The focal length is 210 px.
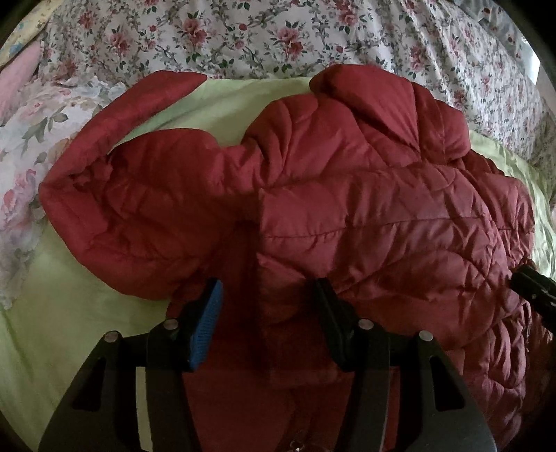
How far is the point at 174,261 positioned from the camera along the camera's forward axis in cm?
12.7

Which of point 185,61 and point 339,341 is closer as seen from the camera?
point 339,341

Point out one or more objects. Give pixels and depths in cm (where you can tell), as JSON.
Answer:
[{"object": "light green sheet", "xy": [52, 330]}, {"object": "pink pillow", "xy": [17, 80]}, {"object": "dark red quilted jacket", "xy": [347, 208], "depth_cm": 12.0}]

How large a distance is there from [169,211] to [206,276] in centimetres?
5.3

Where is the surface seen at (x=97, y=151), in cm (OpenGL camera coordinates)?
(-15.6, 6.9, -14.1)

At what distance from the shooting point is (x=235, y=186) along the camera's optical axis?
0.134m

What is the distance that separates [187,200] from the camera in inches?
5.42

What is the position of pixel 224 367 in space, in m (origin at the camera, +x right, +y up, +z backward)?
(-0.024, -0.077, -0.098)

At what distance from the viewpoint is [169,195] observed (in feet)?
0.473

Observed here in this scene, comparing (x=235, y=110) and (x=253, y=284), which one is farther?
(x=235, y=110)

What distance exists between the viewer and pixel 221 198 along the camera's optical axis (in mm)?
133

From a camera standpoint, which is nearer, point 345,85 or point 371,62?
point 345,85

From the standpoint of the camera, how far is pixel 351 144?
16.7cm

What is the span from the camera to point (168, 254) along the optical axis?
127 mm

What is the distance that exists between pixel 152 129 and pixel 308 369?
306 millimetres

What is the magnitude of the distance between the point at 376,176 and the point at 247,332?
5.13 inches

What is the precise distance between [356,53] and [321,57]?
57 mm

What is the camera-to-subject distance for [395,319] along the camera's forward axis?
0.096 metres
